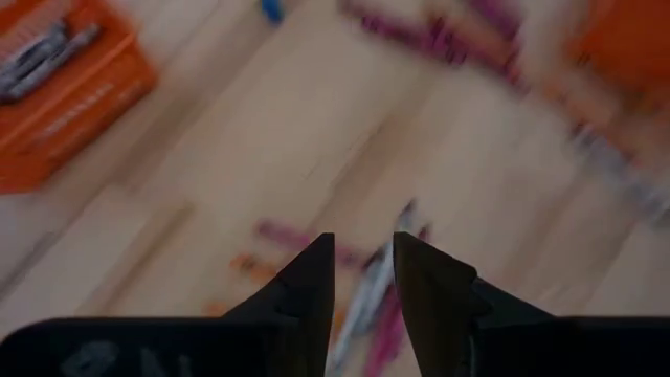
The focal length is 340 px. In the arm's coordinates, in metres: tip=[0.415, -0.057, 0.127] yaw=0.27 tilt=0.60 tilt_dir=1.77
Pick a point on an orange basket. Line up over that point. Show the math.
Orange basket: pixel (59, 118)
Spot straight below the gripper: (344, 265)
Error right in the picture: about -0.177 m
Error up in the picture: about 0.087 m
Picture right, in the arm's axes = (cos(yaw), sin(yaw)) = (cos(0.27), sin(0.27)) = (0.964, 0.267)
Picture up, in the arm's axes = (-sin(yaw), cos(yaw)) = (-0.267, 0.964)
Move = error right * picture right + error up * picture up = -0.177 * (0.964, 0.267) + 0.087 * (-0.267, 0.964) = (-0.194, 0.037) m
Goal = tip + move = (0.415, -0.057) + (-0.194, 0.037) = (0.221, -0.020) m
Distance to move = sqrt((-0.194)^2 + 0.037^2) = 0.197 m
Lined up already (within 0.02 m)? 0.197 >= 0.02, so no
